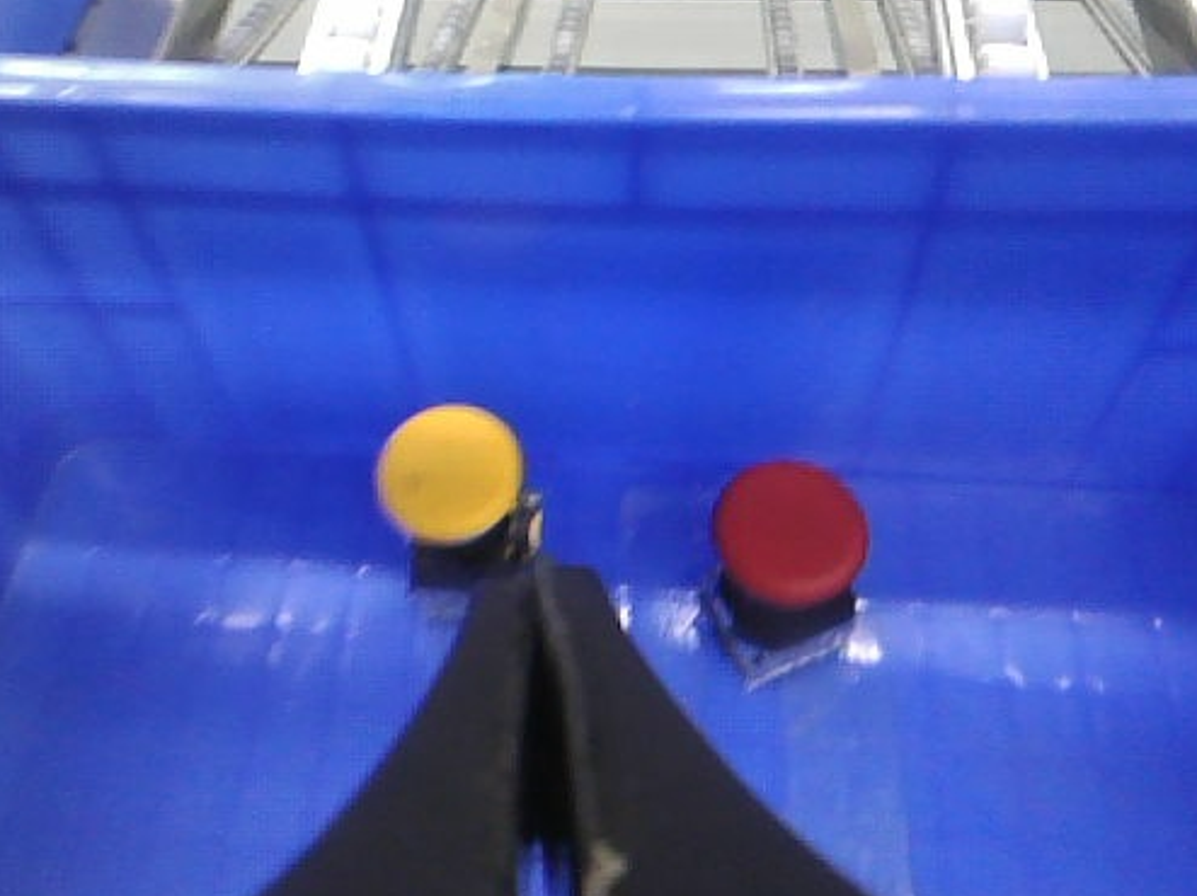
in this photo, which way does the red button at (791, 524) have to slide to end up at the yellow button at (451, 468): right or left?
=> left
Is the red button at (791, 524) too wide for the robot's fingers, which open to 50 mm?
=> no
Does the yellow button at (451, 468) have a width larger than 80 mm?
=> no
